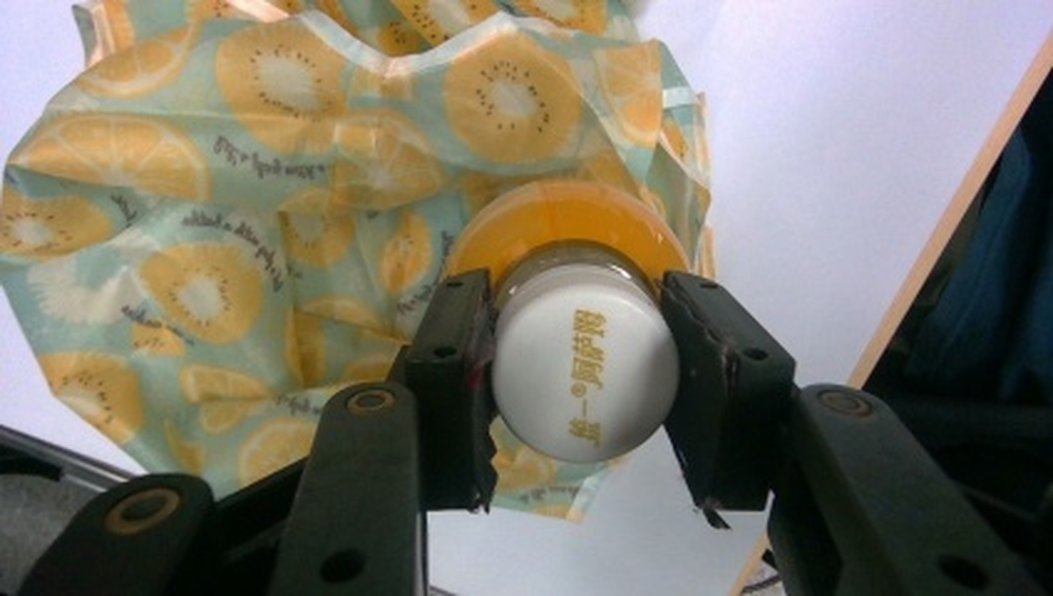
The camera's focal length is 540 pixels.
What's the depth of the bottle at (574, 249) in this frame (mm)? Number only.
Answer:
114
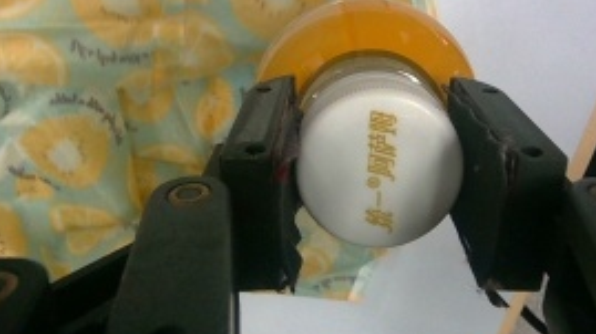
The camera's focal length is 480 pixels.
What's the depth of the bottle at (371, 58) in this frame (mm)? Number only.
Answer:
115
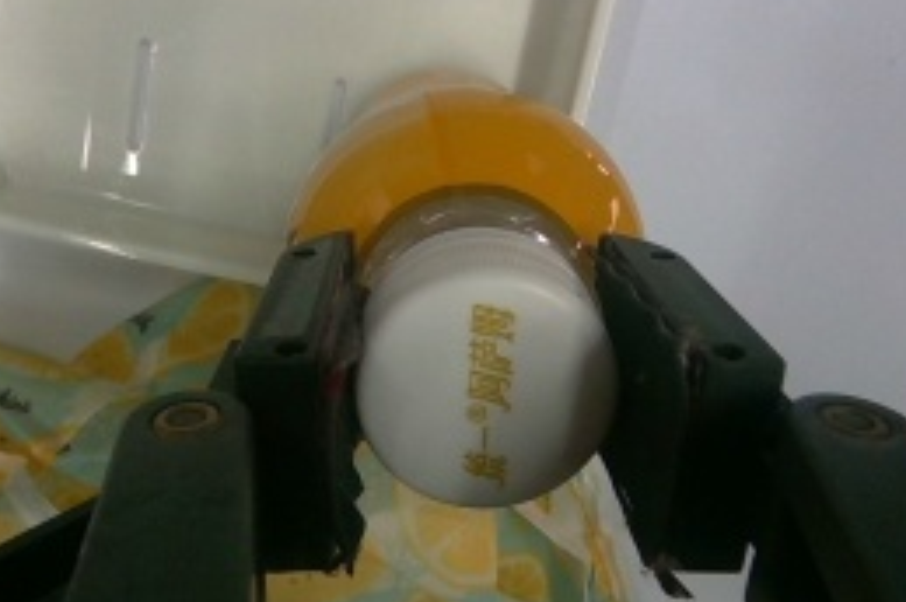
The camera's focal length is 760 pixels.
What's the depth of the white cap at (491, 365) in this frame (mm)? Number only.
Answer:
87
